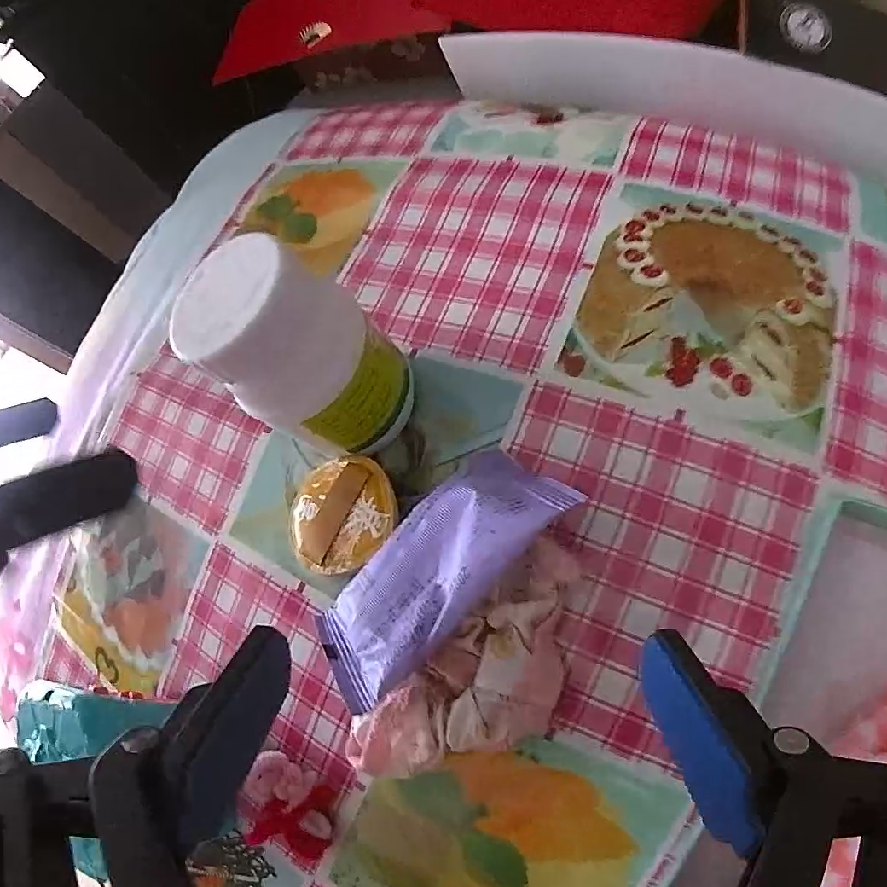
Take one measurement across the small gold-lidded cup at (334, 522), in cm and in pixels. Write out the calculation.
Actual span ≈ 5.2 cm
Opposite edges: (302, 563), (380, 465)
Span in the image = √((380 - 302)² + (563 - 465)²) = 125 px
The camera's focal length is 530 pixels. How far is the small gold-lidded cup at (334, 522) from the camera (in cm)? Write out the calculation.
Depth = focal length × actual span / span in the image = 530 × 5.2 / 125 = 22.0 cm
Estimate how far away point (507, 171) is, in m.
0.247
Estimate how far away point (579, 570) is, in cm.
17.8
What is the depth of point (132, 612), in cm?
25.2
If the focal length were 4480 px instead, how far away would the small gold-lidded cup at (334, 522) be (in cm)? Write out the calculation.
Depth = focal length × actual span / span in the image = 4480 × 5.2 / 125 = 186.4 cm
